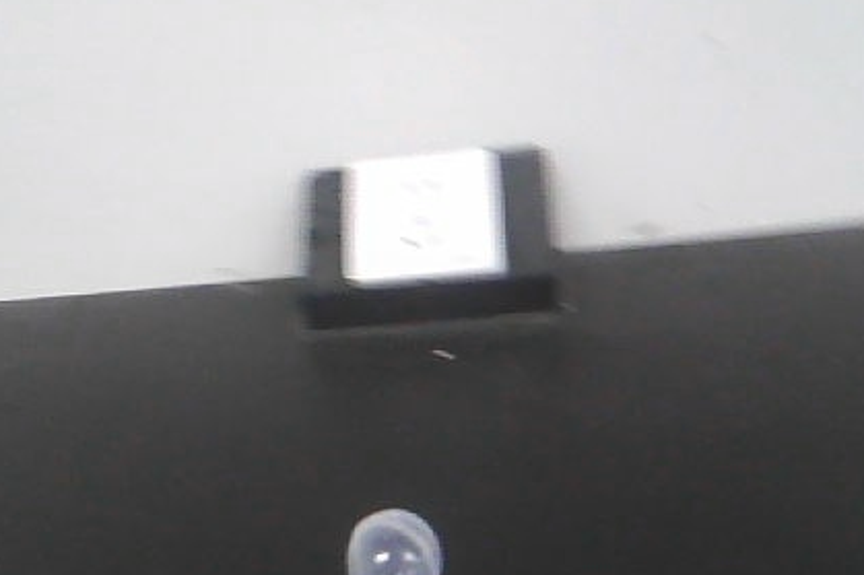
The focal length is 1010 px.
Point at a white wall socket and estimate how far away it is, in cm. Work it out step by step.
Position in the image: (421, 215)
Edge pixels: (345, 222), (501, 210)
Size in the image = sqrt((501 - 345)**2 + (222 - 210)**2) = 156 px
Physical size ~ 9.1 cm
Depth = focal length * physical size / size in the image = 1010 * 9.1 / 156 = 58.9 cm
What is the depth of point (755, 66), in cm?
58.1
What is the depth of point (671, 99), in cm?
59.5
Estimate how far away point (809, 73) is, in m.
0.580
